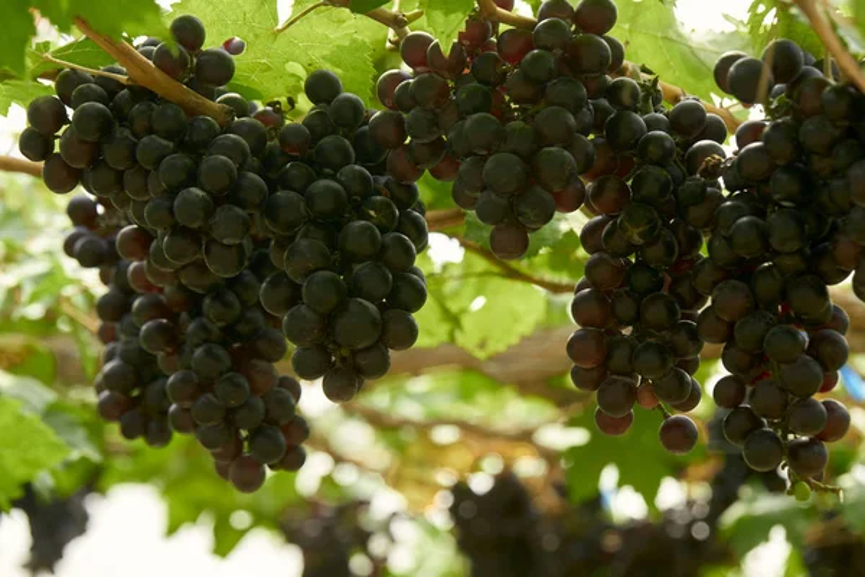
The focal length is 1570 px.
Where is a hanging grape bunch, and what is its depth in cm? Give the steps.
Position in the image: (176, 254)
Endpoints: (137, 46), (241, 488)
Span in the image = sqrt((241 - 137)**2 + (488 - 46)**2) = 454 px
Real span ~ 21.0 cm
Depth = focal length * real span / span in the image = 1570 * 21.0 / 454 = 72.6 cm
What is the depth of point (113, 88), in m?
0.69
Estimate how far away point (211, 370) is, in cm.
73.2
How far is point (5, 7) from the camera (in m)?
0.66
